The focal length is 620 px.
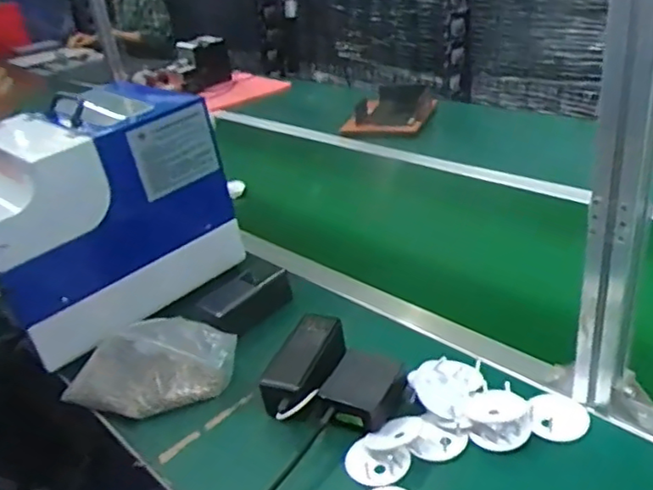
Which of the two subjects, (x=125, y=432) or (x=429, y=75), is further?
(x=429, y=75)

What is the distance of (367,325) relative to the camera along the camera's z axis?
82.9cm

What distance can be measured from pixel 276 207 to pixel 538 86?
1.642 meters

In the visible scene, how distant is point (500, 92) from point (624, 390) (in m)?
2.114

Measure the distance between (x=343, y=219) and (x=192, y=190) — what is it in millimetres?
634

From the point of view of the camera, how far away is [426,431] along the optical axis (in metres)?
0.608

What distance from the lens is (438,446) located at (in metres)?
0.605

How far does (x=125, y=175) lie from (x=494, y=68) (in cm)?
211.9

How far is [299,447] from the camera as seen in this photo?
607 millimetres

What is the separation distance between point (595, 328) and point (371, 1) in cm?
209.1

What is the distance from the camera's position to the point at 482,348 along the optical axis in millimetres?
1075

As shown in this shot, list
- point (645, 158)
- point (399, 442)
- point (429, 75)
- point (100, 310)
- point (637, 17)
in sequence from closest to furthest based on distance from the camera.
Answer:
point (637, 17) < point (645, 158) < point (399, 442) < point (100, 310) < point (429, 75)

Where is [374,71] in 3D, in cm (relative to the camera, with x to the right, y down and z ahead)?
(20.7, -75.1, 267.7)

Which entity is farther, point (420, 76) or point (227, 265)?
point (420, 76)

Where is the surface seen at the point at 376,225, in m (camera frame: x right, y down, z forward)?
(0.118, -0.047, 1.469)

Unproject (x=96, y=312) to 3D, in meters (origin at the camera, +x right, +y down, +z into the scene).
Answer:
(-0.307, 0.090, 0.825)

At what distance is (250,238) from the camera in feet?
3.033

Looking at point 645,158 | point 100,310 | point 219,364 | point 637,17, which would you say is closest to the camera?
point 637,17

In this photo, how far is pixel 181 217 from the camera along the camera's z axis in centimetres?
81.1

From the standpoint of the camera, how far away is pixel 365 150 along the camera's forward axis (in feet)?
4.495

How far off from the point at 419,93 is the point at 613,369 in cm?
95.5

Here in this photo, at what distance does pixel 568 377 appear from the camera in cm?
64.4

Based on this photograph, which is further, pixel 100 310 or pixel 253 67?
pixel 253 67
